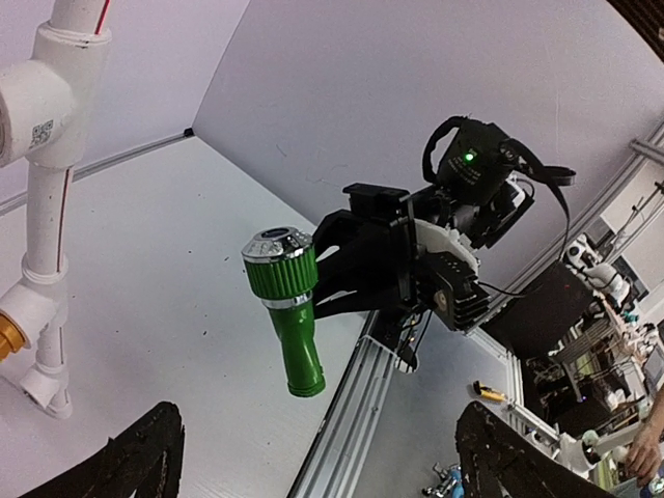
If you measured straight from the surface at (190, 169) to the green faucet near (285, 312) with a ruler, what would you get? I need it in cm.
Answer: 80.9 cm
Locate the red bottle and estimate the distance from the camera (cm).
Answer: No red bottle visible
